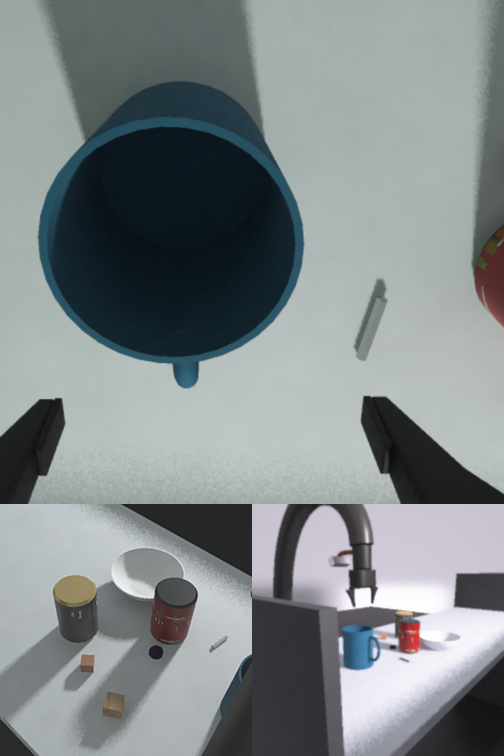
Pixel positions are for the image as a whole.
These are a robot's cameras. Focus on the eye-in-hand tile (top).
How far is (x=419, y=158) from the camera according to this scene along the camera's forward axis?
0.993ft

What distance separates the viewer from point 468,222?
0.32m

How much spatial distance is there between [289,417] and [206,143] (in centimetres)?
18.4

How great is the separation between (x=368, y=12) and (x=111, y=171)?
0.484 ft

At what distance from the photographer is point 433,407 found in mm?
366

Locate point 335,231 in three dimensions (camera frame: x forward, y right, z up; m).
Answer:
(0.315, 0.045, 0.011)

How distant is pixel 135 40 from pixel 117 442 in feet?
0.81

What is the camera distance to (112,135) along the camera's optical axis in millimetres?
174

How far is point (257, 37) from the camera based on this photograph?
10.72 inches

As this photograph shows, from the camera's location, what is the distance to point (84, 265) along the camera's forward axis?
0.735 ft

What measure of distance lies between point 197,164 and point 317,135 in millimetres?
63

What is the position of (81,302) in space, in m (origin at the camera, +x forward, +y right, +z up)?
(0.205, -0.064, -0.019)

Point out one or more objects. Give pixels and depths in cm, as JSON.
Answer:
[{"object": "mug", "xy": [172, 230], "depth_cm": 30.2}]

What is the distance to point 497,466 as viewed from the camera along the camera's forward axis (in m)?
0.39

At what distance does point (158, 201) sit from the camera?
0.29m
